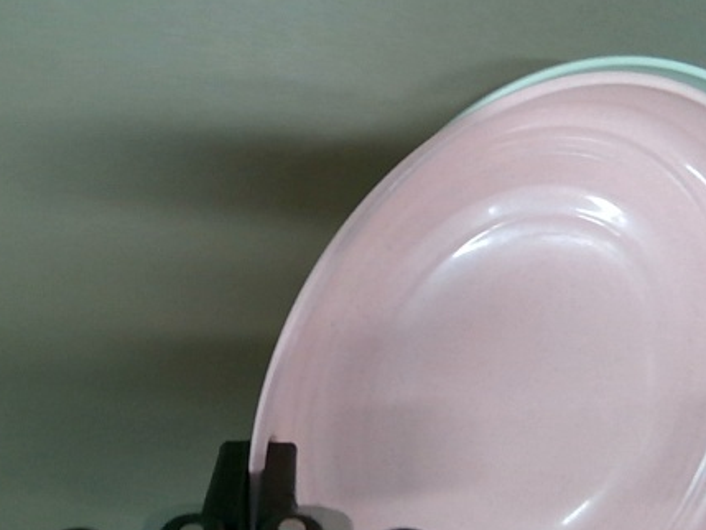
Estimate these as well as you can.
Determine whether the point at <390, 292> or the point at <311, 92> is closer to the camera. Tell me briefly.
I'd say the point at <390, 292>.
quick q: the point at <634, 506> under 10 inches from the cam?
Yes
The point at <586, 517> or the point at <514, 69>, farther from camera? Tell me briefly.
The point at <514, 69>, I'd say.
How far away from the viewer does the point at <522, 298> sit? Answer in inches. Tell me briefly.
The depth is 6.6 inches.
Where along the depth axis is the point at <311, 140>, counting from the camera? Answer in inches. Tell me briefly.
Looks like 9.8 inches.
